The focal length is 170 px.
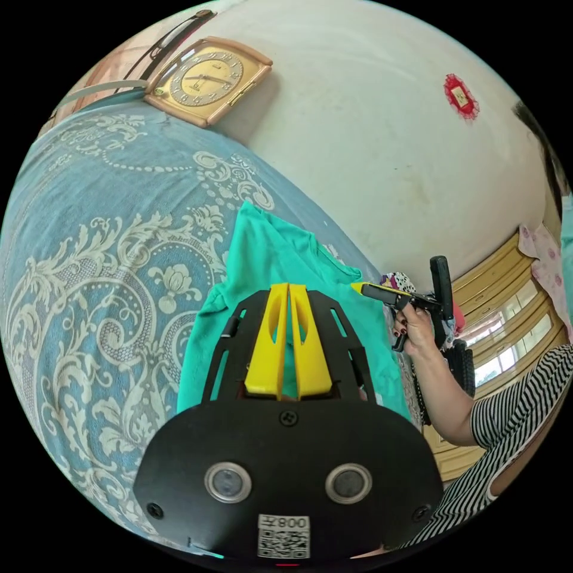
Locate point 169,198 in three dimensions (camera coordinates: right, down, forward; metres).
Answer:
(-0.268, -0.210, 0.284)

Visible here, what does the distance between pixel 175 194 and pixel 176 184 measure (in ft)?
0.162

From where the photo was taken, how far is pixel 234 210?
0.430 metres

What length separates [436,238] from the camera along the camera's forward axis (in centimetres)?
124.3

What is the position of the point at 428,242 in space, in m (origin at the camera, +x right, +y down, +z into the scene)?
(1.395, -0.501, 1.286)

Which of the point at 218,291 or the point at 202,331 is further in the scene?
the point at 218,291

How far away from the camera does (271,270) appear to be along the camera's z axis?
15.79 inches

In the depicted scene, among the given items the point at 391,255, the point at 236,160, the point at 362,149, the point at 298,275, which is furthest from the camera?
the point at 391,255

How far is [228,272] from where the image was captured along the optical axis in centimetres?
29.5

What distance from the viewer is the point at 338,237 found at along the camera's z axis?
103.2 cm

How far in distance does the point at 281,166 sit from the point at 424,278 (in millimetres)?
2045

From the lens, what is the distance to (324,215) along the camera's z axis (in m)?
1.067

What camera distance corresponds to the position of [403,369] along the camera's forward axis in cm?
84.1

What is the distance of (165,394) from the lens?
6.00 inches

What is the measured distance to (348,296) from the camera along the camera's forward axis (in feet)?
2.203

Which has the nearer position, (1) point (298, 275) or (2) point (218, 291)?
(2) point (218, 291)

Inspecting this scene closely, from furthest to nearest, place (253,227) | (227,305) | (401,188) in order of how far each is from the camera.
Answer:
(401,188), (253,227), (227,305)

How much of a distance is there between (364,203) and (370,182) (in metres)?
0.170

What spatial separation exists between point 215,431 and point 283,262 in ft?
1.434

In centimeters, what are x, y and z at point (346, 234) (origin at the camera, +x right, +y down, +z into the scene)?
(47.0, -47.5, 128.4)

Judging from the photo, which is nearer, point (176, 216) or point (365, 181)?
point (176, 216)

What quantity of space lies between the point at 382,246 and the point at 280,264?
1315 mm

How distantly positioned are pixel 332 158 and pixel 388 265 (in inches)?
47.06
